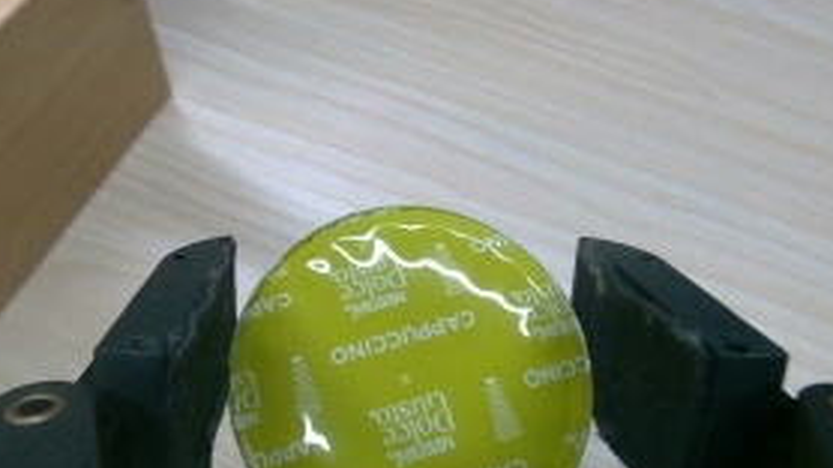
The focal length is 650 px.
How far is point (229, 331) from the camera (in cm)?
8.9
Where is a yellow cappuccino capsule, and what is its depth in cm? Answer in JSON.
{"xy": [412, 403], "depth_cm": 8.0}
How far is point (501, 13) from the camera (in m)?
0.268
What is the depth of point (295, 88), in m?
0.244
